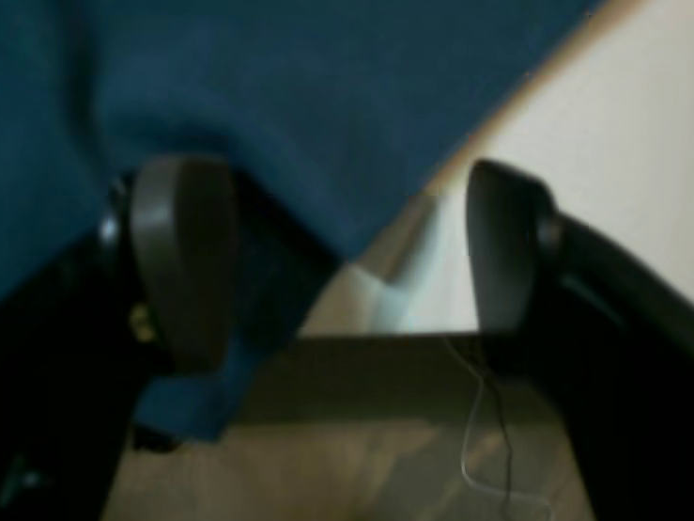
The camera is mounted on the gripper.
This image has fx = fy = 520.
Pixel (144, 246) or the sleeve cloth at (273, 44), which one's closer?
pixel (144, 246)
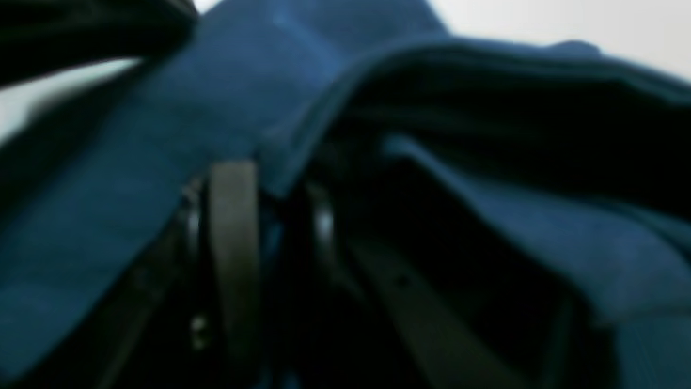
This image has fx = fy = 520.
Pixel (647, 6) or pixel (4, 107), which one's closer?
pixel (4, 107)
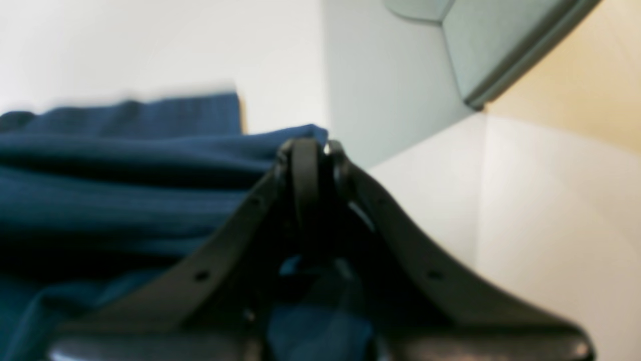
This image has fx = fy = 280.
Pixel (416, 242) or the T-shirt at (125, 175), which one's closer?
pixel (416, 242)
